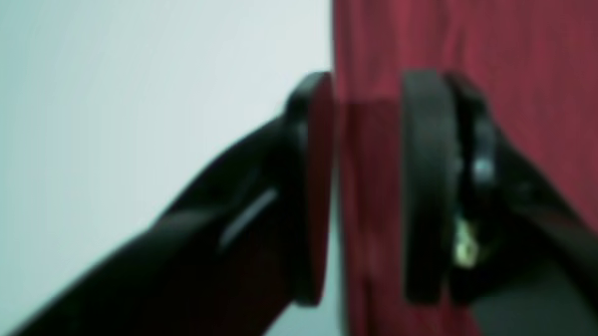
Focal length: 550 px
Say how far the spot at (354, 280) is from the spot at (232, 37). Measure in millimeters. 107mm
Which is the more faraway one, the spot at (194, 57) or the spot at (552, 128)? the spot at (194, 57)
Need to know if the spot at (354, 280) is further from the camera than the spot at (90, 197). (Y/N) N
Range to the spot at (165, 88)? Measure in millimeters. 227mm
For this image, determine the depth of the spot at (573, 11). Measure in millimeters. 176mm
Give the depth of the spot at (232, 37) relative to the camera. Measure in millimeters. 220mm
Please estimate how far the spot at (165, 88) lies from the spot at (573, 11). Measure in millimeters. 157mm
